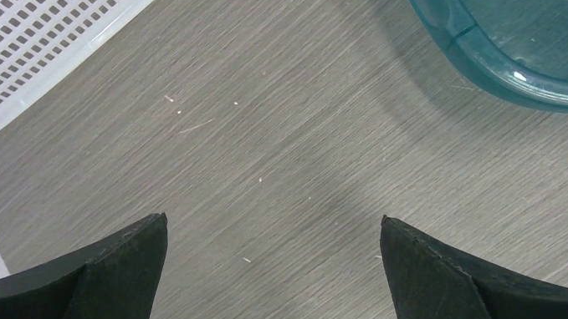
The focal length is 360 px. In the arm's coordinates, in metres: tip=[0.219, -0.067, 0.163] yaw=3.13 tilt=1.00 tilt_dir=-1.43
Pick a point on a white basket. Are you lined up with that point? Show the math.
White basket: pixel (16, 27)
Where the gripper would land if lowered straight down: (318, 220)
Error right in the picture ≈ -0.258 m
Error up in the picture ≈ 0.170 m
Picture right, in the arm's axes = (cos(yaw), sin(yaw)) = (cos(3.13), sin(3.13)) = (-1.000, 0.012)
Picture up, in the arm's axes = (-sin(yaw), cos(yaw)) = (-0.012, -1.000)
Move = error right * picture right + error up * picture up = -0.258 * (-1.000, 0.012) + 0.170 * (-0.012, -1.000) = (0.256, -0.173) m
Target = tip + move = (0.219, -0.067) + (0.256, -0.173) = (0.475, -0.240) m
Distance to move = sqrt(0.256^2 + (-0.173)^2) = 0.309 m
Lined up (within 0.02 m)? 0.309 >= 0.02, so no
